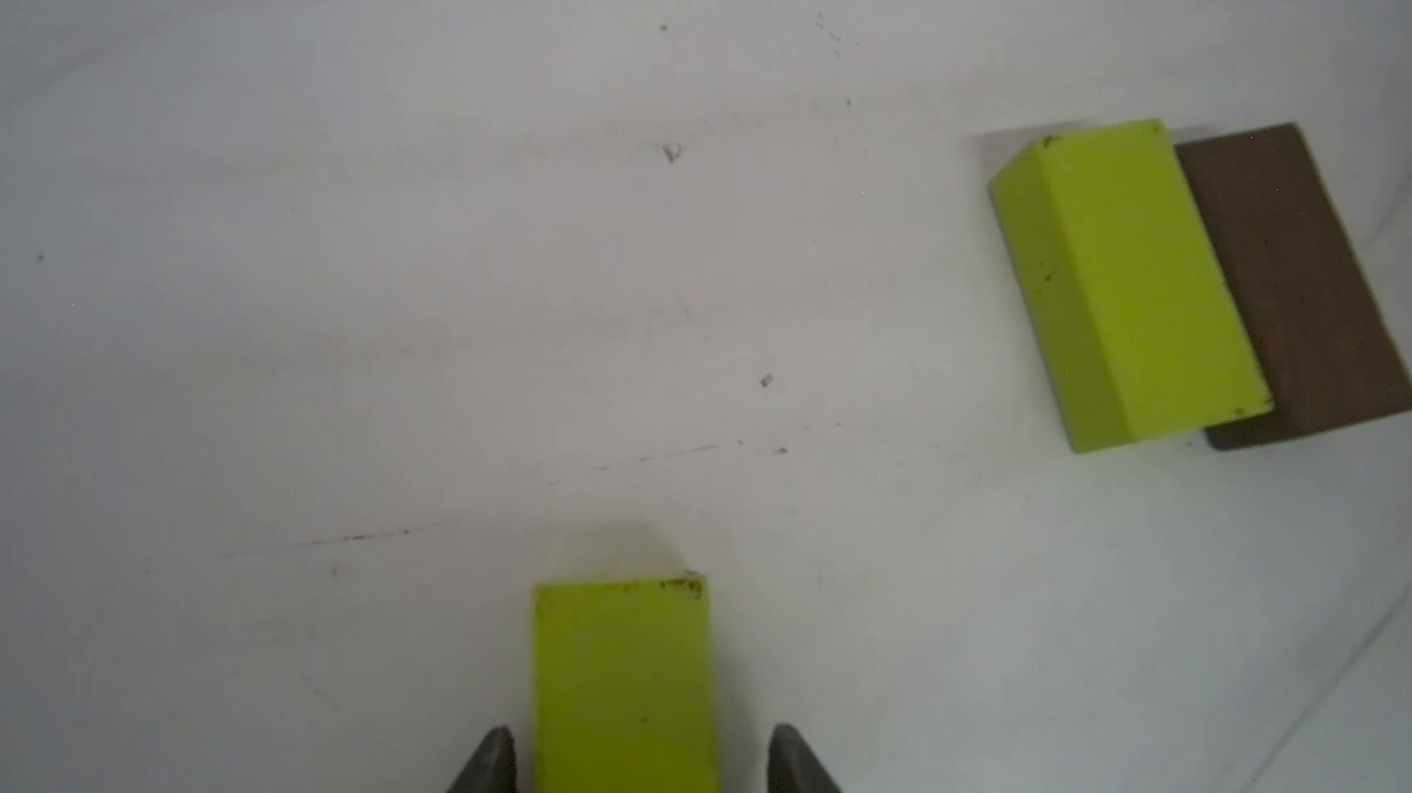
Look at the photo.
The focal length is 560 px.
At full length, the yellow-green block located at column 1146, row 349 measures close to 0.059 meters.
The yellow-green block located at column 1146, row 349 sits 0.106 meters from the camera.
